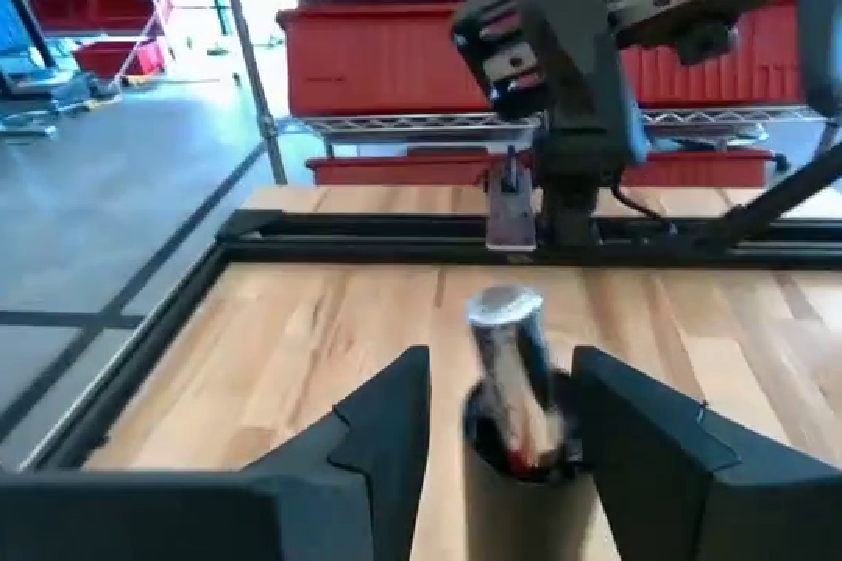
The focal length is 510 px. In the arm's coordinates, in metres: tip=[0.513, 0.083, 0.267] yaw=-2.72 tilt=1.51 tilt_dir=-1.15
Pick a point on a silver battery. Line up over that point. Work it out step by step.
Silver battery: at (507, 351)
Spot straight below the gripper: (507, 385)
Gap right in the image ≈ 0.000 m
Gap up in the image ≈ -0.005 m (as if seen from straight overhead; perspective puts the point's pixel above the landing spot)
Image right, in the arm's axes = (cos(yaw), sin(yaw)) = (cos(-2.72), sin(-2.72)) = (-0.912, -0.409)
Image up, in the arm's axes = (-sin(yaw), cos(yaw)) = (0.409, -0.912)
Move = gap right × image right + gap up × image up = 0.000 × (-0.912, -0.409) + (-0.005) × (0.409, -0.912) = (-0.002, 0.005) m
New position = tip + move = (0.513, 0.083) + (-0.002, 0.005) = (0.511, 0.088) m
Distance to move = √((-0.002)² + 0.005²) = 0.005 m
Lined up before moving (within 0.02 m)? 0.005 < 0.02, so yes
